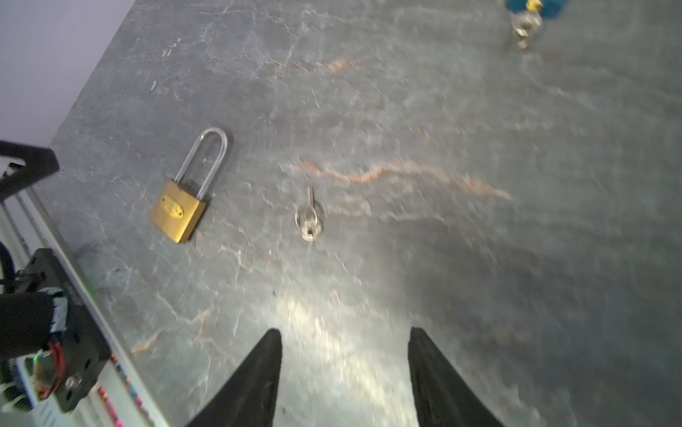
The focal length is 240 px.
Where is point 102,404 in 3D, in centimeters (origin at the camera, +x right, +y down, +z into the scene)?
(-24.8, 19.1, 24.5)

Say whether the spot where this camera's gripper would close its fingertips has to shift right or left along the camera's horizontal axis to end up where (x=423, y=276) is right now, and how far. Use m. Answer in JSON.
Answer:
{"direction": "right", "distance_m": 0.058}

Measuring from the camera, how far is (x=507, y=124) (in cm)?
17.6

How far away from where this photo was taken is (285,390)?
0.616 feet

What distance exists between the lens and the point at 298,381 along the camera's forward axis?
186mm

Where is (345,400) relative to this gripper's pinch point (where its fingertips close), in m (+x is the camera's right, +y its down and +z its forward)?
(0.001, 0.081, 0.078)

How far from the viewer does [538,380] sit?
0.466ft

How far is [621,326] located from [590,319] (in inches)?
0.53

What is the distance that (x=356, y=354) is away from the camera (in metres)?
0.176

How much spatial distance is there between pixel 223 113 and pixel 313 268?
0.651 feet

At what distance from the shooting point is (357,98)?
0.721 feet

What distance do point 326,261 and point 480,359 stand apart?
0.398 feet

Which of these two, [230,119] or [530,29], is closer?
[530,29]

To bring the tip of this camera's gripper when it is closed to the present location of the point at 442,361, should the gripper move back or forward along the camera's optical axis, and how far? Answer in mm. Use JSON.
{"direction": "back", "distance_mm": 21}

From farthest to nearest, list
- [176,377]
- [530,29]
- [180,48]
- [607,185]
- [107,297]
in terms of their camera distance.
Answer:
[180,48], [107,297], [176,377], [530,29], [607,185]

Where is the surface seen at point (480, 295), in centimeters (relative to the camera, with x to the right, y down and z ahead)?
(9.0, 5.7, 16.0)

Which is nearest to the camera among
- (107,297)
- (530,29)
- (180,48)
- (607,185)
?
(607,185)

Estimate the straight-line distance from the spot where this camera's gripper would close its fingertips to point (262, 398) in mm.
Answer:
32

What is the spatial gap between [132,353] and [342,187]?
27.0 cm

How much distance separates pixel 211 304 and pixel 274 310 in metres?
0.069

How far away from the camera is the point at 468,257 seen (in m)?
0.166

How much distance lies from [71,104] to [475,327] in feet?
2.066

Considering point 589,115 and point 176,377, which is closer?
point 589,115

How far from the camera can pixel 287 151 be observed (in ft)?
0.765

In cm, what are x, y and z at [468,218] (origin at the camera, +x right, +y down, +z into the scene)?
(8.9, 0.9, 17.1)

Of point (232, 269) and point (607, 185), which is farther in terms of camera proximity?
point (232, 269)

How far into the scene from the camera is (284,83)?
0.252 meters
